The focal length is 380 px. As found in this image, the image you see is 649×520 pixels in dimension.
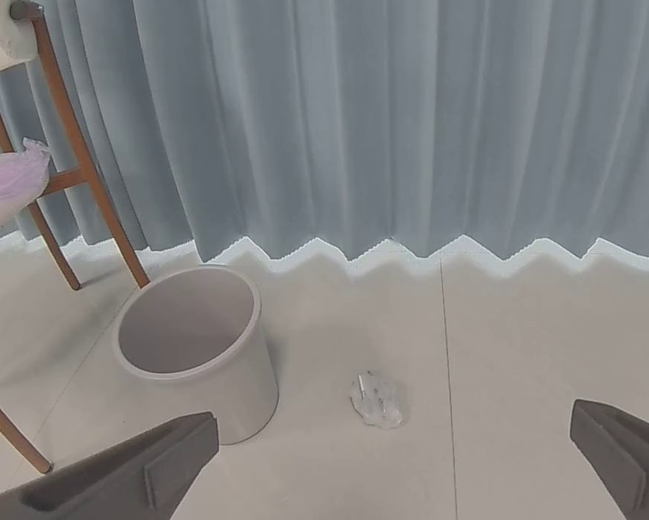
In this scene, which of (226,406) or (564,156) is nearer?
(226,406)

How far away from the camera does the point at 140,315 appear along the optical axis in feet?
1.994

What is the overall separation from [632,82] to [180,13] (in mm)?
935

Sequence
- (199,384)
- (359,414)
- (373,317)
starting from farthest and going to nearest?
(373,317), (359,414), (199,384)

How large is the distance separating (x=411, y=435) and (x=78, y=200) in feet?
3.350

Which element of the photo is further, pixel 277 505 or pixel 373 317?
pixel 373 317

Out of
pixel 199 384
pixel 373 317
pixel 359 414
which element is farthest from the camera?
pixel 373 317

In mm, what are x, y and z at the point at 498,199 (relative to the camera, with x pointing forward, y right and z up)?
(805, 389, 135)

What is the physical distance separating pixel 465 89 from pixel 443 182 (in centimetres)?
20.4

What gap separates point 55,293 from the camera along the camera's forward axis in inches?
40.62

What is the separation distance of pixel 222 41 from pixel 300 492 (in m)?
0.854

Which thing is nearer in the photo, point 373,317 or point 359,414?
point 359,414

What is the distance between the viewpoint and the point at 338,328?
0.805 metres

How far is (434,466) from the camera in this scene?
54.7cm

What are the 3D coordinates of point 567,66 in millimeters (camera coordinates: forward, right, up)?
(585, 454, 369)

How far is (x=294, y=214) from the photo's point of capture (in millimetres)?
960

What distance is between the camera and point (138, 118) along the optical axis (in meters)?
0.867

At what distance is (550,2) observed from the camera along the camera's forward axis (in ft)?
1.631

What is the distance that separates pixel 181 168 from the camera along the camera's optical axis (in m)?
0.876

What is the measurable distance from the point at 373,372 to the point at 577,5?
2.581ft

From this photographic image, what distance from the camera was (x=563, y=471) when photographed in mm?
484

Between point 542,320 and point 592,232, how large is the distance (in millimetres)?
275

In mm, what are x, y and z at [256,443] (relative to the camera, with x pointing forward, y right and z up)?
(633, -122, -309)
